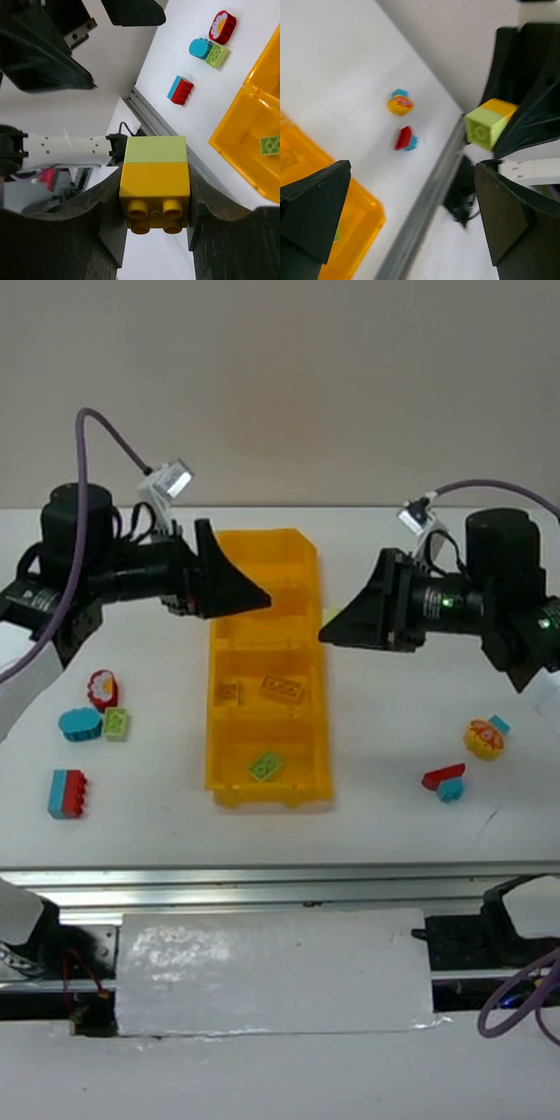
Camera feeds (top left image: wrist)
How far must the arm move sideways so the gripper is aligned with the green brick at (275, 145)?

188mm right

320mm forward along the gripper axis — would that still leave it short of the green brick at (275, 145)? Answer yes or no.

No

